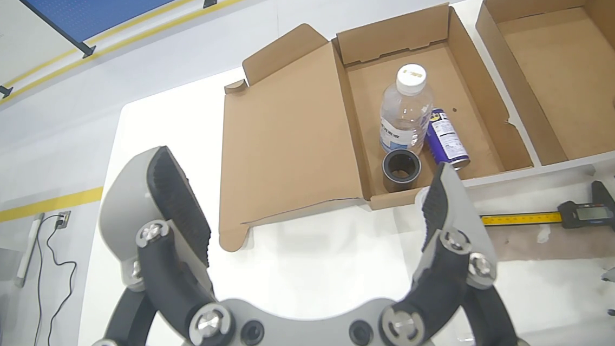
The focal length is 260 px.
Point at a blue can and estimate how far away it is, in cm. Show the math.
Location: (448, 137)
Endpoints: (429, 149), (456, 134)
Size in pixels = sqrt((456 - 429)^2 + (149 - 134)^2) = 31 px
Physical size: about 4.3 cm
Distance from the camera = focal length * physical size / size in pixels = 260 * 4.3 / 31 = 36.1 cm
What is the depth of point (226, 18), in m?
2.149
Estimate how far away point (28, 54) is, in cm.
264.9
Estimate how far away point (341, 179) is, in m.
0.377
